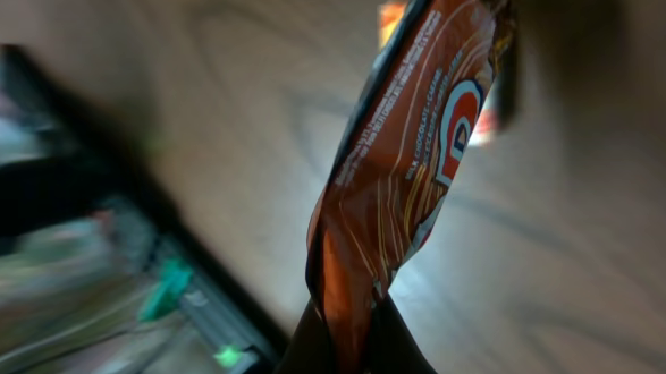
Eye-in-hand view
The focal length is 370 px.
camera-to-surface at (7, 65) distance: 404mm
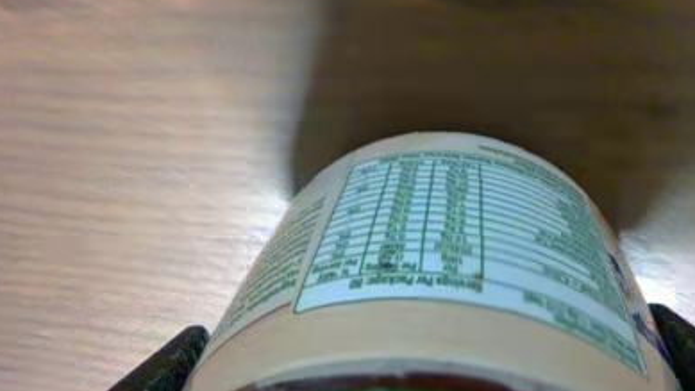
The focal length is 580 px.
camera-to-surface at (626, 16) distance: 88mm
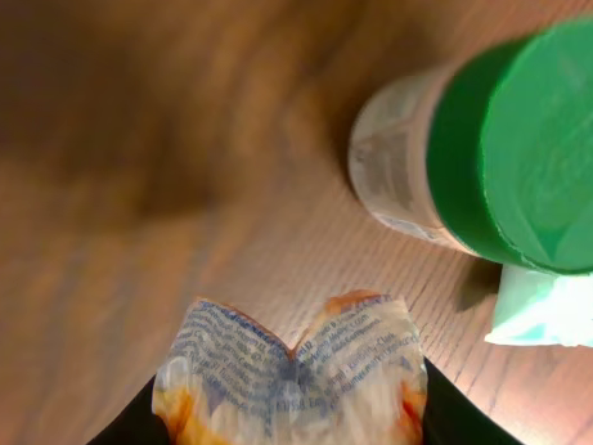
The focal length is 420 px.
camera-to-surface at (1, 347) distance: 161mm
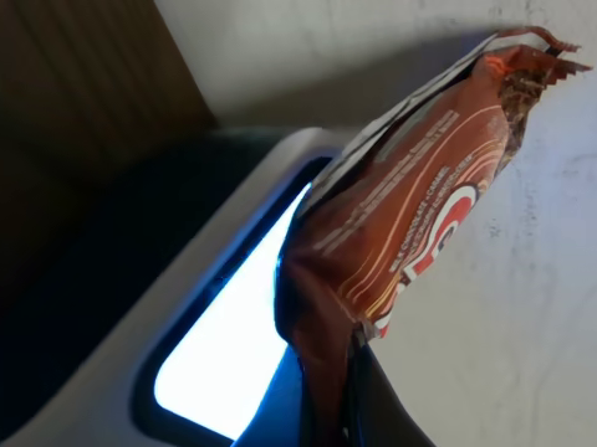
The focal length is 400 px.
camera-to-pale grey barcode scanner located at (217, 354) distance: 108mm
